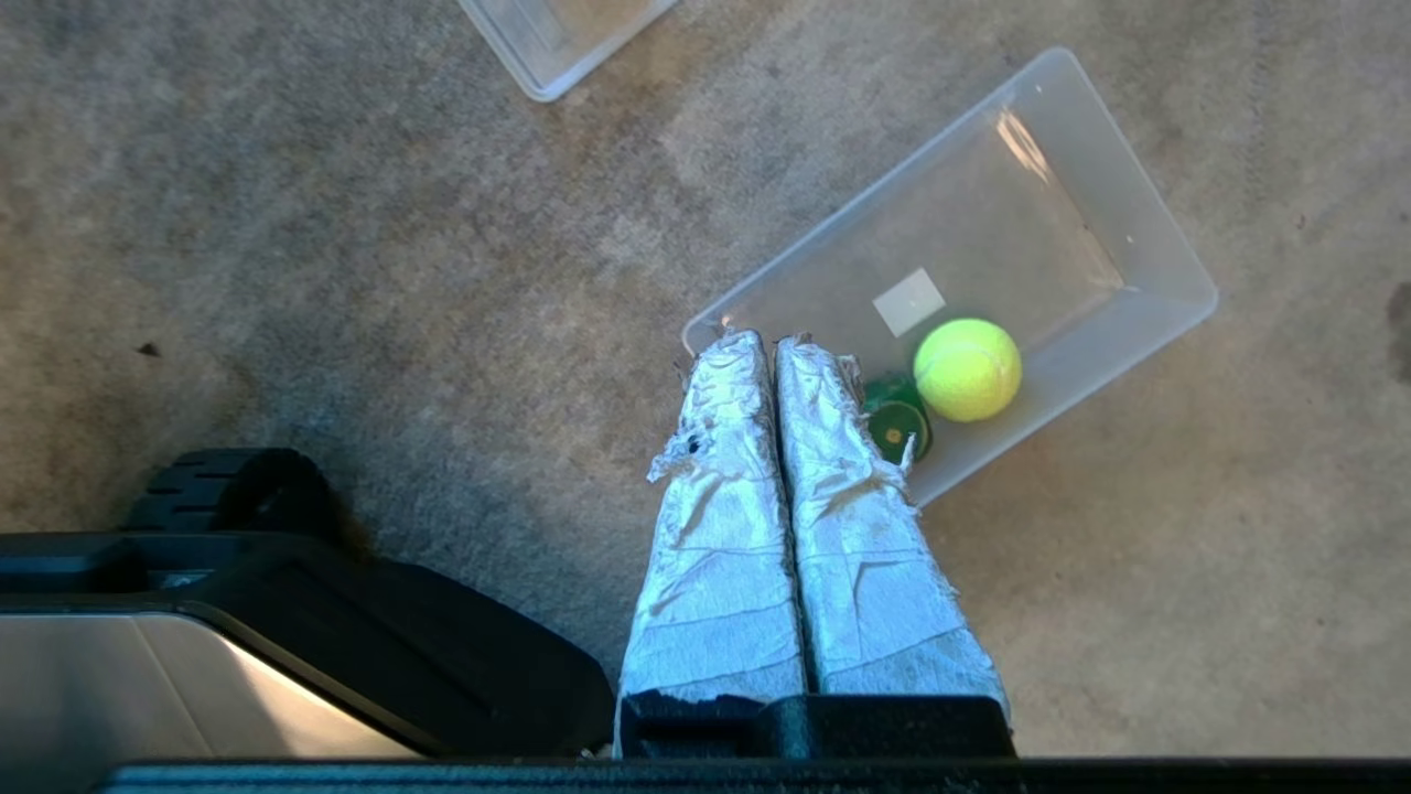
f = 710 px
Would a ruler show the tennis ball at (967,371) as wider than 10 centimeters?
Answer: no
